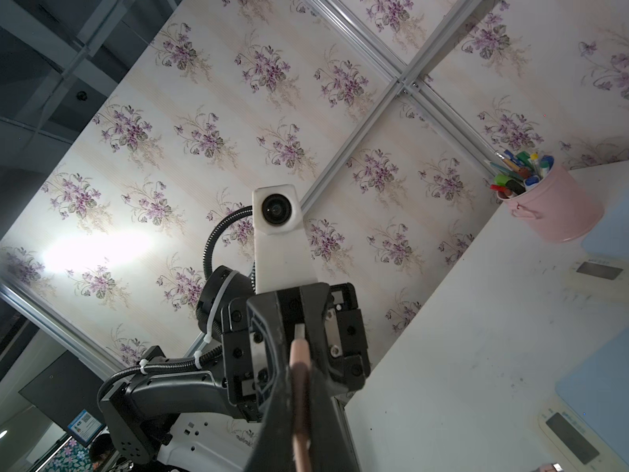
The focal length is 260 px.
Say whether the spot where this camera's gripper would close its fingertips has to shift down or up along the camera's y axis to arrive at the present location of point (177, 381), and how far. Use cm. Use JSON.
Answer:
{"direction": "down", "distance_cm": 11.4}

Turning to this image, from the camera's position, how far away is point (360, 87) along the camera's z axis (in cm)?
69.0

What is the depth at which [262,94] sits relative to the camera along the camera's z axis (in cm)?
67.4

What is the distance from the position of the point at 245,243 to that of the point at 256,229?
51.1 centimetres

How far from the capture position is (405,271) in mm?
750

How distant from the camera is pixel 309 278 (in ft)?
0.645

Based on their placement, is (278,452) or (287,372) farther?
(287,372)

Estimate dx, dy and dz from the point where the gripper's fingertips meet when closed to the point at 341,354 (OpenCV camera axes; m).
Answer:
(0.023, 0.026, 0.089)

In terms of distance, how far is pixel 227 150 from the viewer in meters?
0.675

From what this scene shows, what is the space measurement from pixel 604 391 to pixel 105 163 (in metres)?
0.968

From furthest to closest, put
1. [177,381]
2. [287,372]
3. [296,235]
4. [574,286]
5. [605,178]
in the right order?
[605,178], [574,286], [177,381], [296,235], [287,372]

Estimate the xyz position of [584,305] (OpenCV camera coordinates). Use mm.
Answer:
(374, 90, 392)

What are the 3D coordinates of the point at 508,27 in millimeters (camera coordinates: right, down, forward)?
(337, -339, 481)

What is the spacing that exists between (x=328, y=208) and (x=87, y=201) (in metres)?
0.633

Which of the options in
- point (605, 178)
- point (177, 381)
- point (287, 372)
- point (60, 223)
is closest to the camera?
point (287, 372)

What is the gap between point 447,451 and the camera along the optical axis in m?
0.410

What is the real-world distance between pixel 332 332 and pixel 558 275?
46.1cm

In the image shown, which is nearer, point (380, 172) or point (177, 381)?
point (177, 381)

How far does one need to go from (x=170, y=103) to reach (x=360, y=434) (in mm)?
859

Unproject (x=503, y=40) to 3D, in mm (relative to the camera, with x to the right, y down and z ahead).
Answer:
(343, -332, 502)

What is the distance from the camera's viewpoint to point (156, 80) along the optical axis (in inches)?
25.59

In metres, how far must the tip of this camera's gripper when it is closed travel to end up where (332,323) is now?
0.098

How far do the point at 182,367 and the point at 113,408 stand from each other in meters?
0.116

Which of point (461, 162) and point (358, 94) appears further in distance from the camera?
point (461, 162)

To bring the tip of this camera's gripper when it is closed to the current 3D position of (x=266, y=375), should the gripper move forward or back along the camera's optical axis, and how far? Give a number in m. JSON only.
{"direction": "forward", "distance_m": 0.073}

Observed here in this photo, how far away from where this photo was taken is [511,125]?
0.622m

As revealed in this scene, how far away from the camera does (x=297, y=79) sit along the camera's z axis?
67.9cm
